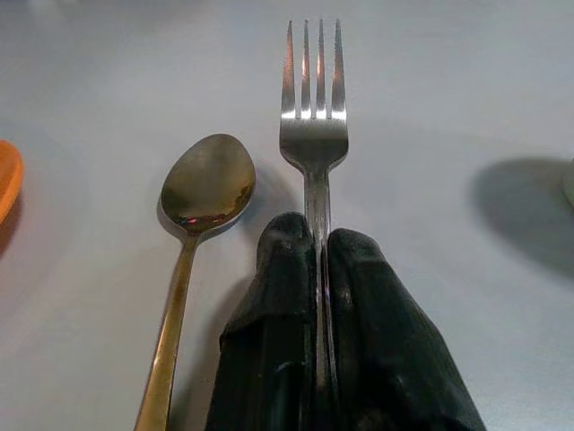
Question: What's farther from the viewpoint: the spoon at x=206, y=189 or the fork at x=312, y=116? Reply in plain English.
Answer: Of the spoon at x=206, y=189 and the fork at x=312, y=116, the one sitting further away is the spoon.

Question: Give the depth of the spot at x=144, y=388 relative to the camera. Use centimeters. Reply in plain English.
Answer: From the viewpoint of this photo, the spot at x=144, y=388 is 10.7 cm away.

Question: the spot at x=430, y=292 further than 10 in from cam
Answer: no

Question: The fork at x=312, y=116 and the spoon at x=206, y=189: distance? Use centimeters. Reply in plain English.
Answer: The fork at x=312, y=116 and the spoon at x=206, y=189 are 5.5 cm apart.

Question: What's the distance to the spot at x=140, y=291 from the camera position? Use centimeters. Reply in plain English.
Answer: The z-distance from the camera to the spot at x=140, y=291 is 13.0 cm.

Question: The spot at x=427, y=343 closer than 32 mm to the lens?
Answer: no

